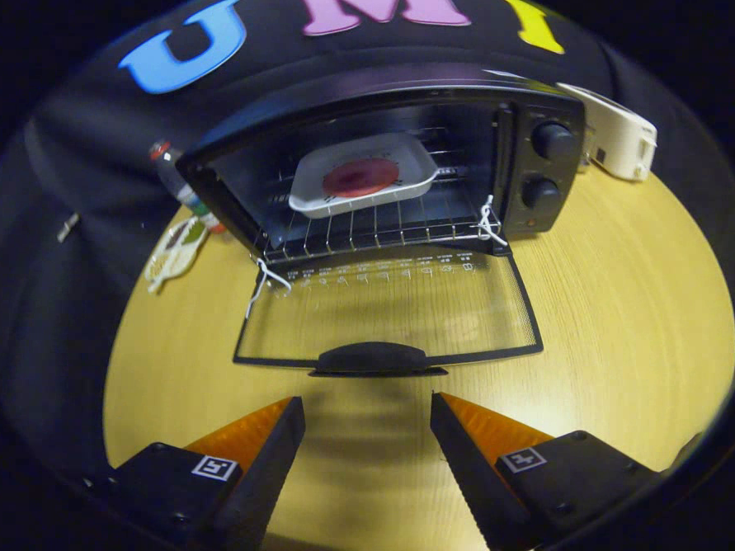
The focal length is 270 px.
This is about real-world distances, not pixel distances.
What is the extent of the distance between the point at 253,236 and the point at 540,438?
0.29 meters

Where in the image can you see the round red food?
(359, 177)

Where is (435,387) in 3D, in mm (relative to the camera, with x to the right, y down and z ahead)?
(57, 106, 197)

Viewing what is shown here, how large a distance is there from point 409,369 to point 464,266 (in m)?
0.13

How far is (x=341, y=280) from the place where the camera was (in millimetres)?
273

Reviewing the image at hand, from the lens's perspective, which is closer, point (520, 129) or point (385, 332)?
point (520, 129)

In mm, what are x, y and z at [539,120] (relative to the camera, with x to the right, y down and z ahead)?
(123, -130, 125)

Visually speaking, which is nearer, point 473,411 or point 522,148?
point 473,411

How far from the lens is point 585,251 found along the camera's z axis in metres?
0.24

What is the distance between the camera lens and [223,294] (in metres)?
0.29

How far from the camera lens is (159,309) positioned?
298 mm

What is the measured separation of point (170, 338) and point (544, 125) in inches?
18.33

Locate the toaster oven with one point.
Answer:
[393,162]

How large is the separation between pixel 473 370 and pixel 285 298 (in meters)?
0.20

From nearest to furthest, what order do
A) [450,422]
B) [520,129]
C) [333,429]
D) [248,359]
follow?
[450,422] < [520,129] < [333,429] < [248,359]

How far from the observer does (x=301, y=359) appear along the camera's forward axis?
23.0 cm

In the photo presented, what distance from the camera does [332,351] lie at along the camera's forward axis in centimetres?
23.0

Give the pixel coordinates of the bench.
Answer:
(614, 313)

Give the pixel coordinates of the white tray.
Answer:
[318, 194]

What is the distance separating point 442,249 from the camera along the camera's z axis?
0.902 feet

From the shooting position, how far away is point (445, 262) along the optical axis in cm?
26.5
